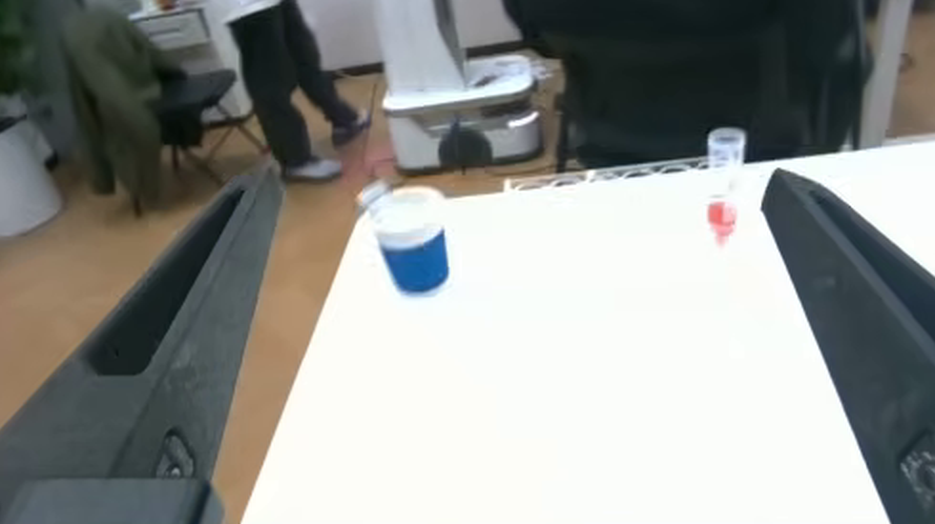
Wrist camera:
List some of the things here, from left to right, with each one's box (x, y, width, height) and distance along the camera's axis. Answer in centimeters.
dark green jacket: [63, 8, 120, 198], 224.1 cm
white drawer cabinet: [135, 10, 77, 41], 288.7 cm
black office chair: [151, 71, 118, 114], 230.8 cm
cup with blue liquid: [359, 183, 89, 112], 61.5 cm
white robot base: [384, 55, 160, 118], 229.9 cm
black office chair: [546, 25, 267, 146], 119.9 cm
tube with red liquid: [708, 128, 38, 118], 54.2 cm

